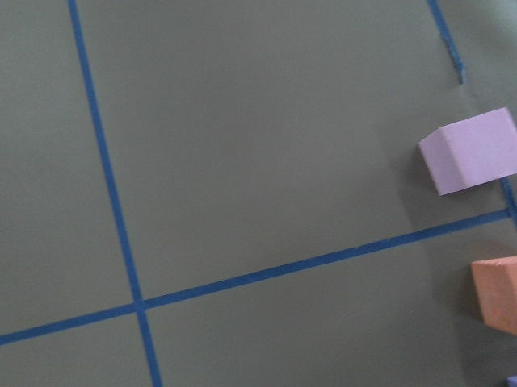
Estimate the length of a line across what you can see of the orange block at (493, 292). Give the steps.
Actual size ≈ 6.7 cm
Edges: (493, 259), (493, 327)
Size in pixels = 327 − 259 = 68 px
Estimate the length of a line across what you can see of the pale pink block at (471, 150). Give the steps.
Actual size ≈ 5.8 cm
Edges: (462, 121), (482, 182)
Size in pixels = √((482 − 462)² + (182 − 121)²) = 64 px
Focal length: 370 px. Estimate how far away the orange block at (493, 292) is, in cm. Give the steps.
Depth = focal length × actual size / size in pixels = 370 × 6.7 / 68 = 36.5 cm
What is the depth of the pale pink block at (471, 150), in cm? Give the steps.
Depth = focal length × actual size / size in pixels = 370 × 5.8 / 64 = 33.5 cm
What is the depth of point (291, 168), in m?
0.399
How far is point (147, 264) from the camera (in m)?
0.393
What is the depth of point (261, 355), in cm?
37.6
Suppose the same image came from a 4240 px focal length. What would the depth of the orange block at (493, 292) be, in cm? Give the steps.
Depth = focal length × actual size / size in pixels = 4240 × 6.7 / 68 = 417.8 cm
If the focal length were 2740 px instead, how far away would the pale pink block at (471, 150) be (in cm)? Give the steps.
Depth = focal length × actual size / size in pixels = 2740 × 5.8 / 64 = 248.3 cm
